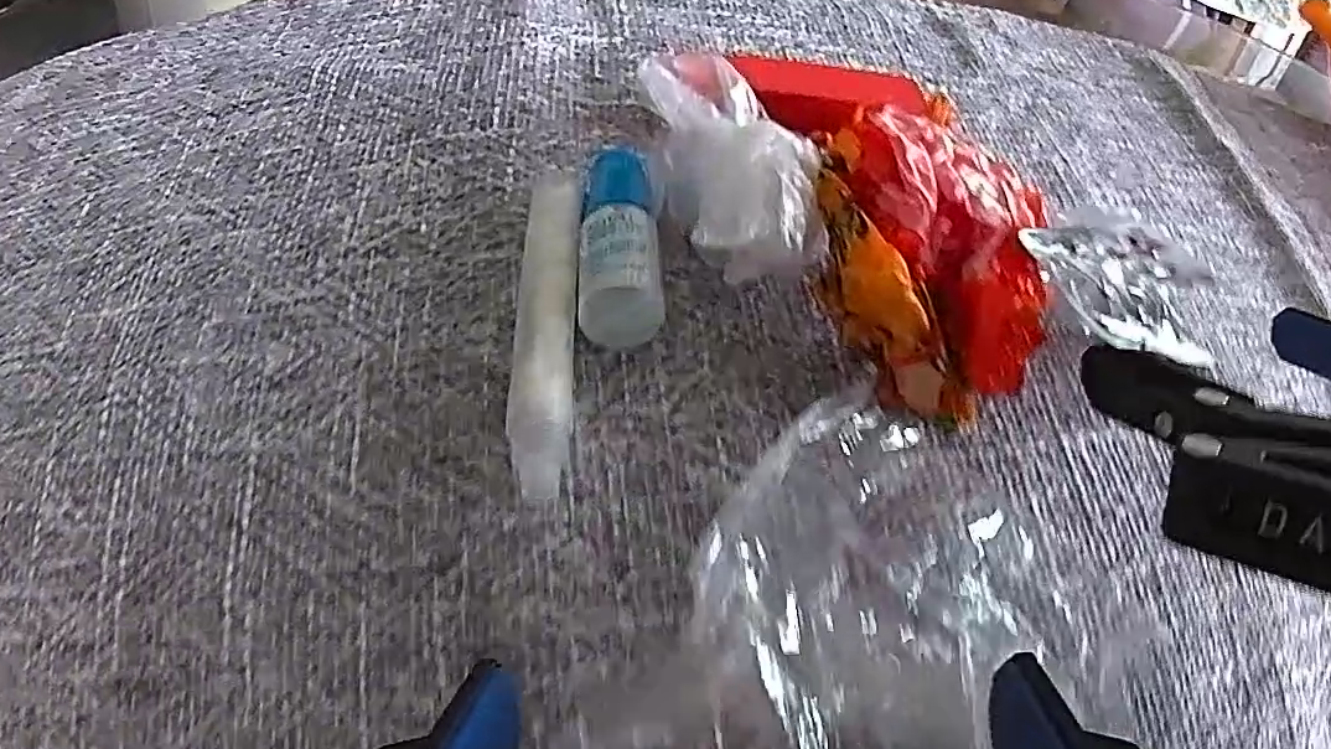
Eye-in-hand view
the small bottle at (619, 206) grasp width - 1.8 cm
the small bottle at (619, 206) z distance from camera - 17.2 cm
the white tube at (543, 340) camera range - 15.7 cm
